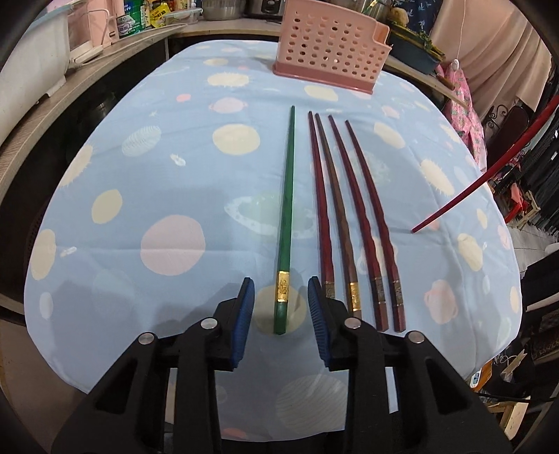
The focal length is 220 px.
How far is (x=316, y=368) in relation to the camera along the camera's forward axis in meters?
0.11

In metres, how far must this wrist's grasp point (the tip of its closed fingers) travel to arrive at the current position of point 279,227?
0.04

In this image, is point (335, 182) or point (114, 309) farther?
point (335, 182)

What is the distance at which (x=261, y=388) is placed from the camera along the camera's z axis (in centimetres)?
10.0

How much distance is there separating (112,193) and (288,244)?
0.516 ft

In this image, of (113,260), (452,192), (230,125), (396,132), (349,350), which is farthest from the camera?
(396,132)

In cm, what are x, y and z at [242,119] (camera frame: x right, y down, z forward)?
(-4.0, -11.4, 20.7)

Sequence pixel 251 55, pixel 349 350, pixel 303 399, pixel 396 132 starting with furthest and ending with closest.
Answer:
pixel 251 55 > pixel 396 132 > pixel 303 399 > pixel 349 350

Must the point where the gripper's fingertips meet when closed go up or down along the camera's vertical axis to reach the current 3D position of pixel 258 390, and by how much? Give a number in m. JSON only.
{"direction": "down", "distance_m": 0.062}

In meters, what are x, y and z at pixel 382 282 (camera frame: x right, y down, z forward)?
(0.077, 0.042, 0.145)

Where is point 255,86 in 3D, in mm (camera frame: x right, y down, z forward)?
(-34, -191, 249)

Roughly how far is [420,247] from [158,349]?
207mm

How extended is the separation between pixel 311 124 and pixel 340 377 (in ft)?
0.78

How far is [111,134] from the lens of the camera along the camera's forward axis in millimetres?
176

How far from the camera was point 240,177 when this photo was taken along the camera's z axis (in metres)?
0.17

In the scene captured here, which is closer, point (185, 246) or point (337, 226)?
point (185, 246)

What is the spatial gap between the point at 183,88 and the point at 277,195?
219mm

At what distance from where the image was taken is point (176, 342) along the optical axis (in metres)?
0.07

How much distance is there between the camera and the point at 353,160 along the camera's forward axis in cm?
20.5

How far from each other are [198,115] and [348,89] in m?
0.25

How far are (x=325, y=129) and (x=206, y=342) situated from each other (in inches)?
9.05

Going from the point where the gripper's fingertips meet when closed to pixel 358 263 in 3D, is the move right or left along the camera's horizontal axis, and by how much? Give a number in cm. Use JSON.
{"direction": "right", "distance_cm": 5.8}

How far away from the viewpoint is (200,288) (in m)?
0.12

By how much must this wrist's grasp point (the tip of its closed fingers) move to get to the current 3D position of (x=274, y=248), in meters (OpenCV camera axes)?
(-0.004, -0.020, 0.015)

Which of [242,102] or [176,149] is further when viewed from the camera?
[242,102]

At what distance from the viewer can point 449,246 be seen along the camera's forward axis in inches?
6.87

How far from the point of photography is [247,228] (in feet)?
0.49
